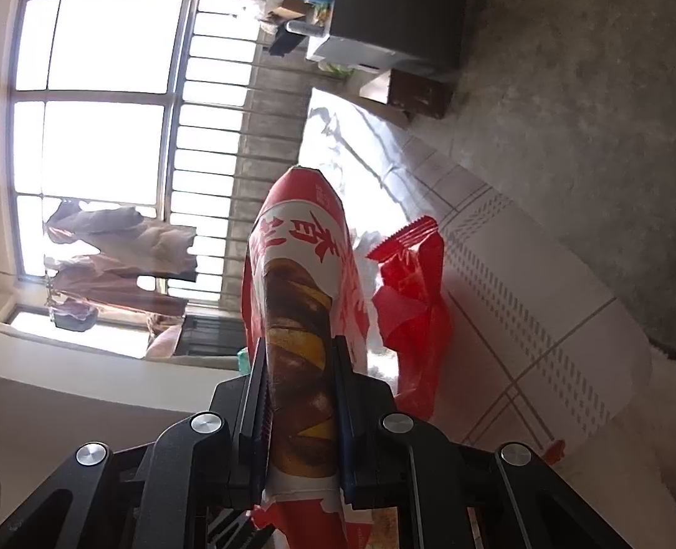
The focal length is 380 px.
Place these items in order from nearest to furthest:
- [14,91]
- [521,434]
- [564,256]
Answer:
[521,434] → [564,256] → [14,91]

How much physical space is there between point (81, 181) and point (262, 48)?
1.57 meters

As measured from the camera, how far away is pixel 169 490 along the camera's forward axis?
5.6 centimetres

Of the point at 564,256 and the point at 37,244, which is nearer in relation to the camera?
the point at 564,256

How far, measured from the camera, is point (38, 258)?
240.5 cm

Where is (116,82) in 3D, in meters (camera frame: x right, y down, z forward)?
(-1.448, -1.269, 1.993)

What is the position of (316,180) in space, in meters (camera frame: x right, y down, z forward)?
(-0.008, -0.035, 0.139)

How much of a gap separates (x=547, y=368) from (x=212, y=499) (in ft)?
0.41

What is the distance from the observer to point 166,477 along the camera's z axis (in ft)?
0.19

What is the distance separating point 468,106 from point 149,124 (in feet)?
6.96

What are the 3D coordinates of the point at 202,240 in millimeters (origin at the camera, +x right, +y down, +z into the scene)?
(-931, -232, 2511)

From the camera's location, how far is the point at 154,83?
207.3 cm

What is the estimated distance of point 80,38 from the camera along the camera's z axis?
5.786 feet

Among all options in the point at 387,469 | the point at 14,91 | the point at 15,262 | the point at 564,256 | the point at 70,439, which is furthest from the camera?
the point at 15,262

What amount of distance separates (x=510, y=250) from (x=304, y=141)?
1.486 ft

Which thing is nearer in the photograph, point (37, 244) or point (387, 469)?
point (387, 469)

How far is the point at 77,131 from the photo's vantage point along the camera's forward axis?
6.758 feet

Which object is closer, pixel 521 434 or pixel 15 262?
pixel 521 434

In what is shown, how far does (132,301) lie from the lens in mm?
1961

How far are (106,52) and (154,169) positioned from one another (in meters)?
0.92

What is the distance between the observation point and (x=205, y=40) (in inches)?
73.79

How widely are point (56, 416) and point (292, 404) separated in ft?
5.83

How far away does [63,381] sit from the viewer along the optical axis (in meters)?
1.27
